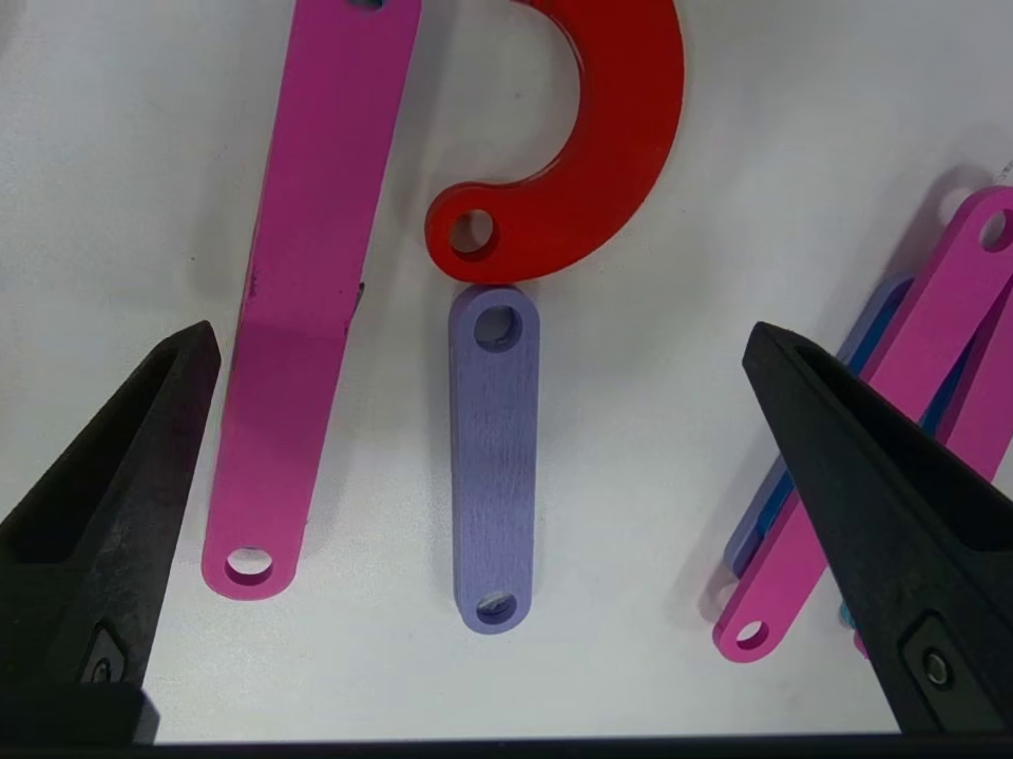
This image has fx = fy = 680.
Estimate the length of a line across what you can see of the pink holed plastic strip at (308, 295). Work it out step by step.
Real span ≈ 2.0 cm
Endpoints: (246, 283), (355, 305)
Span in the image = √((355 − 246)² + (305 − 283)²) = 111 px
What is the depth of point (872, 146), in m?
0.15
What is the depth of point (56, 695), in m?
0.06
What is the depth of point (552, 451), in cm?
15.9
